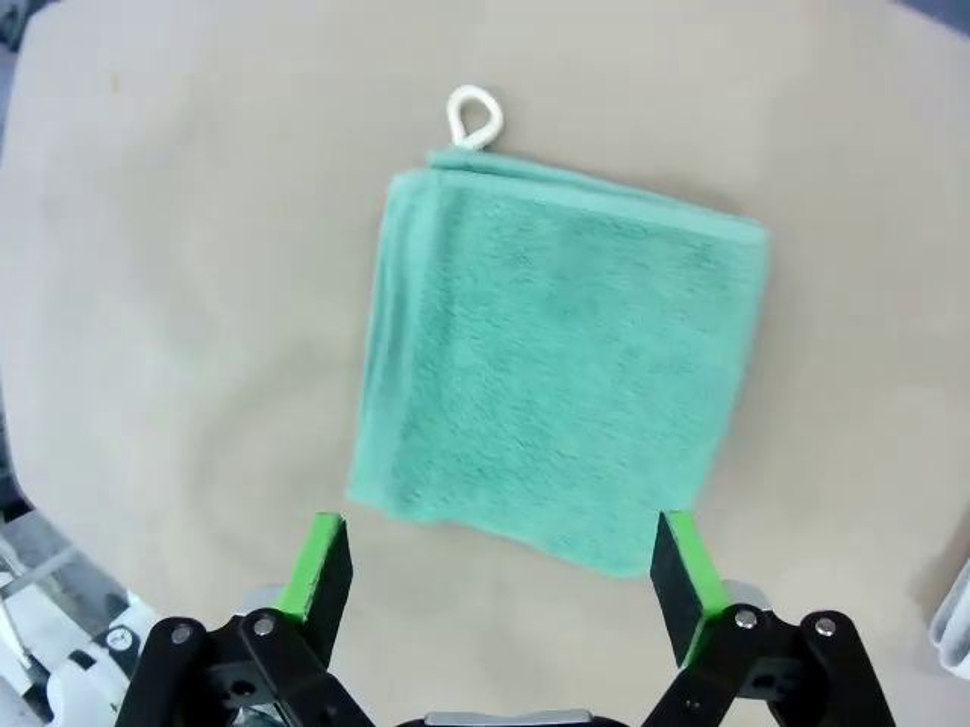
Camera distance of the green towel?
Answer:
253 mm.
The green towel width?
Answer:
179 mm.
